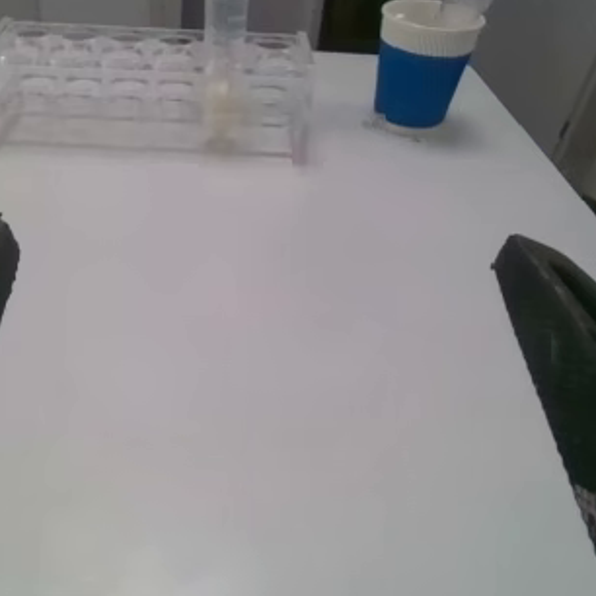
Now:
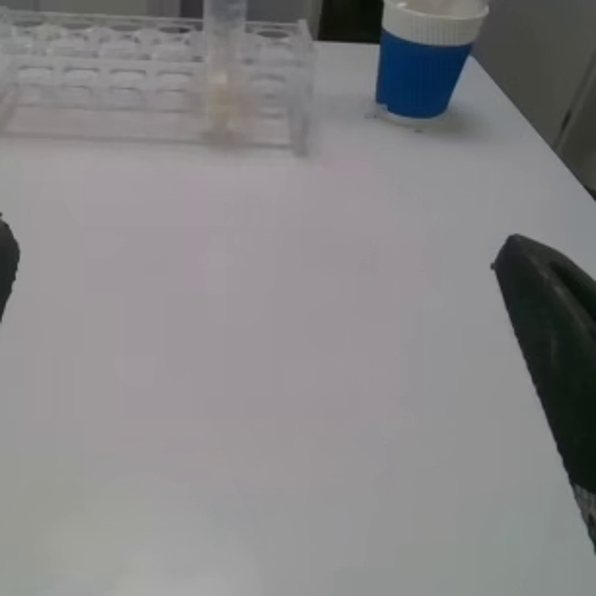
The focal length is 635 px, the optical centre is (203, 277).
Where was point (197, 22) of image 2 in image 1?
[198, 33]
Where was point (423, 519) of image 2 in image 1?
[420, 521]
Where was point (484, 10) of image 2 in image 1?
[480, 22]
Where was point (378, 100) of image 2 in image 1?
[377, 109]
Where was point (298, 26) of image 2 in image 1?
[298, 37]
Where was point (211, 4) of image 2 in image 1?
[212, 16]
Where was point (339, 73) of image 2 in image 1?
[338, 82]
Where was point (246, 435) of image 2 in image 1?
[245, 438]
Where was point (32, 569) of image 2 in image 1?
[33, 570]
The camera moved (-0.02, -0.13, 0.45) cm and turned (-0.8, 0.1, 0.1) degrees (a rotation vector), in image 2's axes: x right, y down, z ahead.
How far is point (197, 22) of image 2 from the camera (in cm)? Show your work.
Same point in image 1: (198, 33)
Lens distortion: small
Corrected for the turn = (198, 33) rotated by (0.8, -0.1, -0.1) degrees = (196, 23)
Shift in x = 196 - 197 = -1 px, too small to triangulate
Depth by eye ≈ 47.1 cm
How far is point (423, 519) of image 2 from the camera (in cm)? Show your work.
Same point in image 1: (420, 521)
Lens distortion: small
Corrected for the turn = (420, 521) rotated by (0.8, -0.1, -0.1) degrees = (418, 510)
Shift in y = 510 - 519 = -9 px, too small to triangulate
Depth by eye ≈ 24.4 cm
